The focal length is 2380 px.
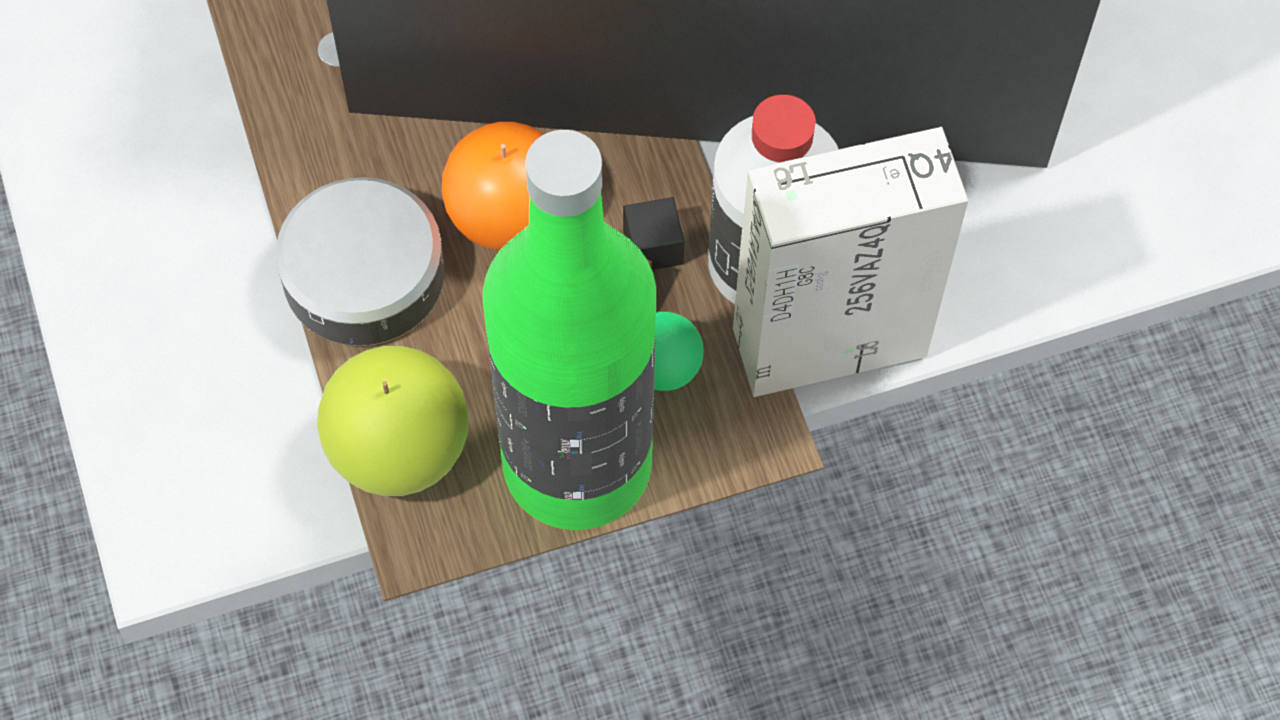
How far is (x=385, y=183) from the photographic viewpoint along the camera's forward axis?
4.069 feet

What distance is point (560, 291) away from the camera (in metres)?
0.997

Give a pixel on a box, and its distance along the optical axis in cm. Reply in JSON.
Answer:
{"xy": [845, 259], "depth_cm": 110.9}

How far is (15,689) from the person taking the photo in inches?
82.05

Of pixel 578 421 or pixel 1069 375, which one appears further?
pixel 1069 375

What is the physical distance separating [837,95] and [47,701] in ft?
3.714

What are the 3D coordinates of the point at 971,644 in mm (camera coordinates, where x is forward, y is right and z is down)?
(2107, 293, 252)

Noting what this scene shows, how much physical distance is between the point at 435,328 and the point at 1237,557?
112.4 centimetres

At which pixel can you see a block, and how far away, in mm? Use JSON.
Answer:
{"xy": [655, 231], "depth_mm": 1237}

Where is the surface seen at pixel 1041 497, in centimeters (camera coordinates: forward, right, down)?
(216.7, 36.5, 12.5)

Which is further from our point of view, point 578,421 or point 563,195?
point 578,421

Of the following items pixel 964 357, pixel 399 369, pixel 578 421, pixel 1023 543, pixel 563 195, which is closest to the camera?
pixel 563 195

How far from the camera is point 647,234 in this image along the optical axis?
4.056 feet

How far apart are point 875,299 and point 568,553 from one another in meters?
1.021

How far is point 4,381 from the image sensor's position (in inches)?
87.04

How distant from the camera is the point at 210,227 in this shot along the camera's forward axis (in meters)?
1.271

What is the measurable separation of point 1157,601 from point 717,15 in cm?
110.4

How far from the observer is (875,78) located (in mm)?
1221

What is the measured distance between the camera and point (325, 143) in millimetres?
1290
